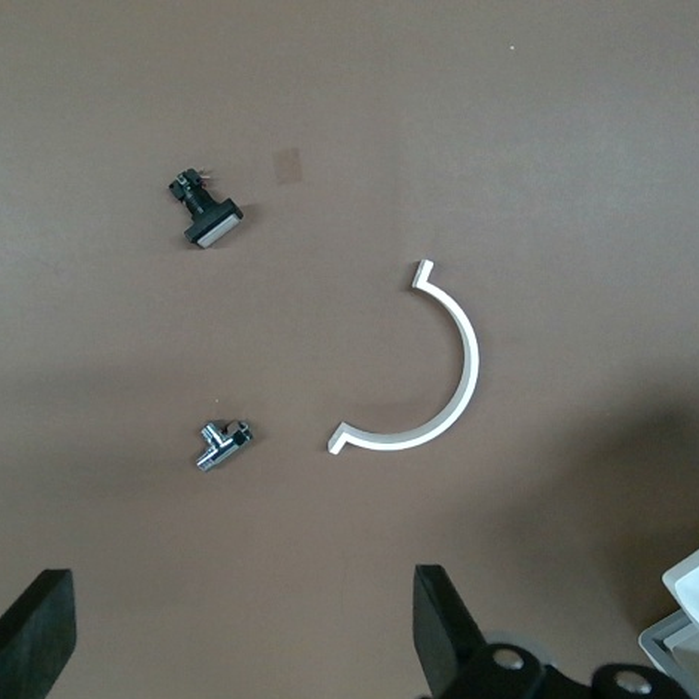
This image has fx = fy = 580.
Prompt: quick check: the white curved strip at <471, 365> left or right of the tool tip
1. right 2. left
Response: 1

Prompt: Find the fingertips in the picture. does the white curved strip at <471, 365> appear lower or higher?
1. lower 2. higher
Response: 2

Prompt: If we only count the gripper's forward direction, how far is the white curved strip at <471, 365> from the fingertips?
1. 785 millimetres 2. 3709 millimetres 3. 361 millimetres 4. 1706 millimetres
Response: 3

